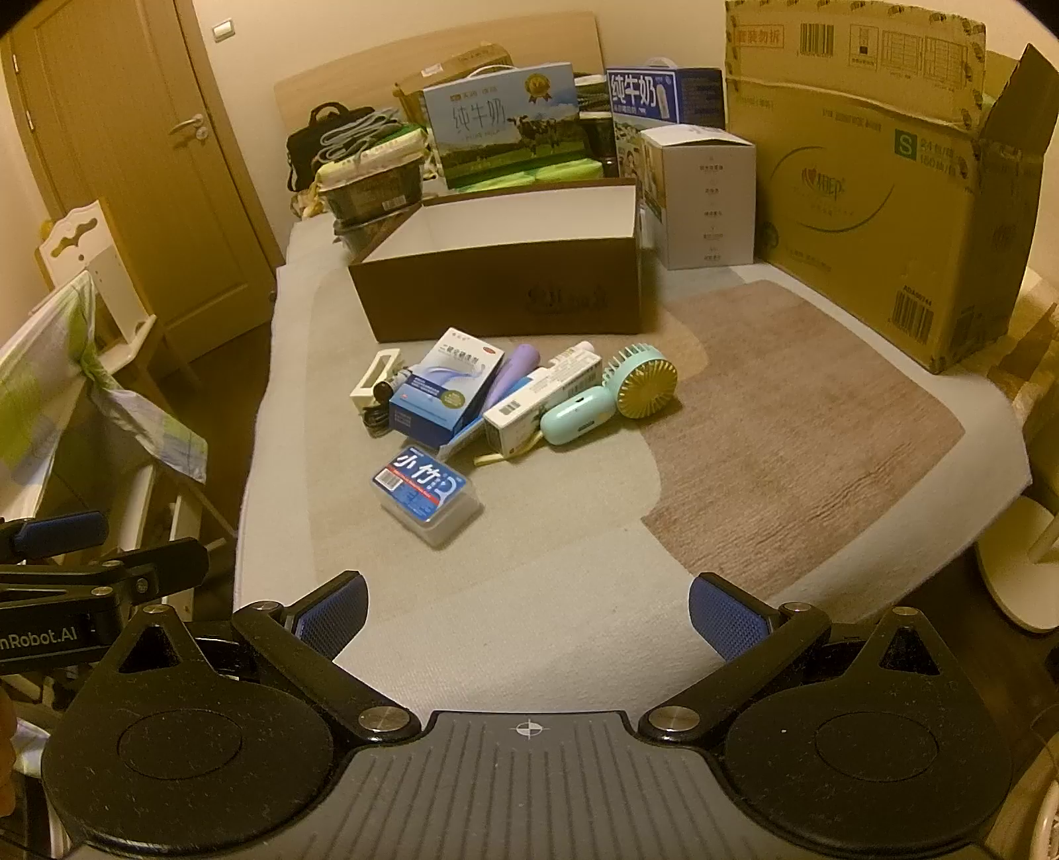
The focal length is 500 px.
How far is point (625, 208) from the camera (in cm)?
64.9
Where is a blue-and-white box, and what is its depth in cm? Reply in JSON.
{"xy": [443, 392], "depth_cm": 44.6}
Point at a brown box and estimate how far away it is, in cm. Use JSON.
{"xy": [538, 258], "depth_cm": 49.2}
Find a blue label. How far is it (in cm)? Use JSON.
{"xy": [417, 481], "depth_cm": 39.3}
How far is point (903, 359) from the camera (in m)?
0.438
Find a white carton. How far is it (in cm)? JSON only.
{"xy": [575, 371], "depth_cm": 44.6}
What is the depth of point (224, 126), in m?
1.334
